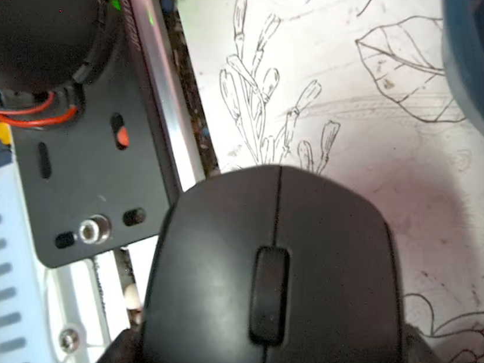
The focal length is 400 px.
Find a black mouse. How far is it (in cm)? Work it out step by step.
Position in the image: (268, 267)
Opposite edges: (144, 324), (402, 324)
Apparent span = 402 − 144 = 258 px
Actual span ≈ 5.2 cm
Distance = focal length × actual span ÷ apparent span = 400 × 5.2 ÷ 258 = 8.1 cm
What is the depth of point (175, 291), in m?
0.080
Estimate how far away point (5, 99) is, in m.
0.172
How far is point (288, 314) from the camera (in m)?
0.075
